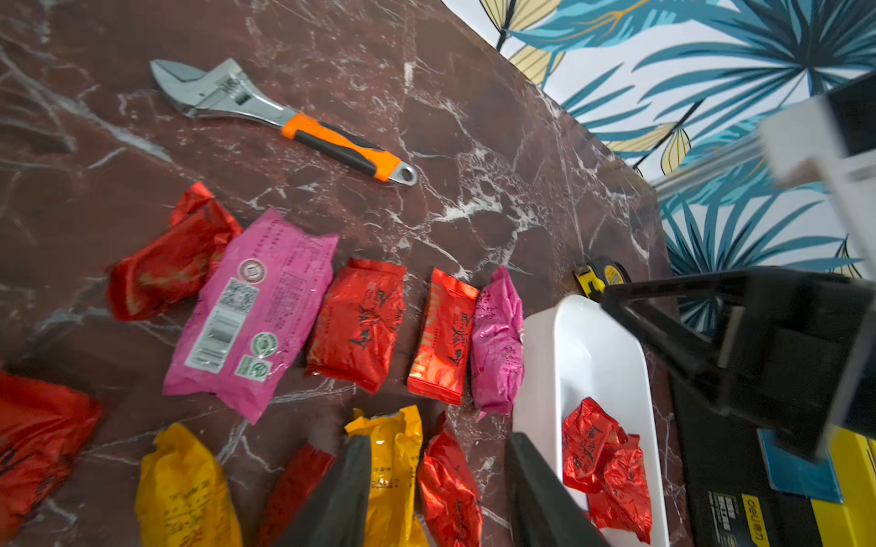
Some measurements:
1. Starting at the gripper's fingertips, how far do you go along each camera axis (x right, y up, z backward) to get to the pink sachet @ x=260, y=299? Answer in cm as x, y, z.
[-10.9, 3.5, -9.5]
